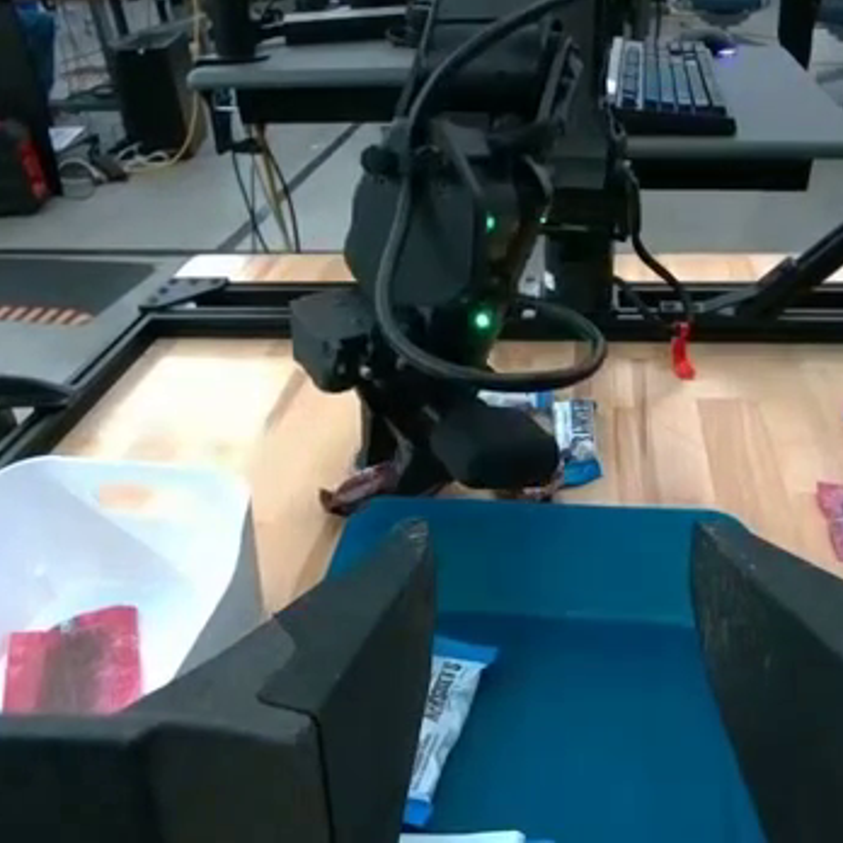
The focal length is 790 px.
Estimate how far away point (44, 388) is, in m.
0.552
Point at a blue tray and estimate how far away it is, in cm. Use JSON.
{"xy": [592, 759], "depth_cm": 33.2}
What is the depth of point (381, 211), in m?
0.329
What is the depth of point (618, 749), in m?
0.335
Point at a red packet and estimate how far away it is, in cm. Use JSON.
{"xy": [76, 662], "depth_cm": 37.5}
